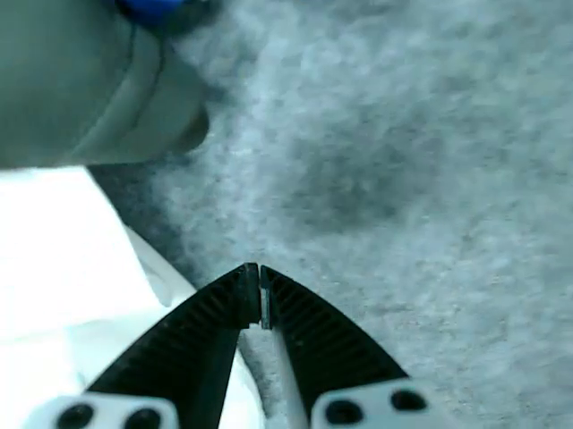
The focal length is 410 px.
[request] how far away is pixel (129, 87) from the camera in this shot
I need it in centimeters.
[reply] 8.0 centimeters.
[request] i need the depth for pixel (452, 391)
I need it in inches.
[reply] 7.4 inches.
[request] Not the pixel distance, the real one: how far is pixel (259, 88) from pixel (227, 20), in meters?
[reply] 0.019 meters.
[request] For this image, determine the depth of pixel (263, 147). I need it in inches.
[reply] 4.9 inches.
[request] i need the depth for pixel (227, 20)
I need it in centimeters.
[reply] 10.6 centimeters.
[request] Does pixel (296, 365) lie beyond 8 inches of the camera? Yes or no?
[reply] No.
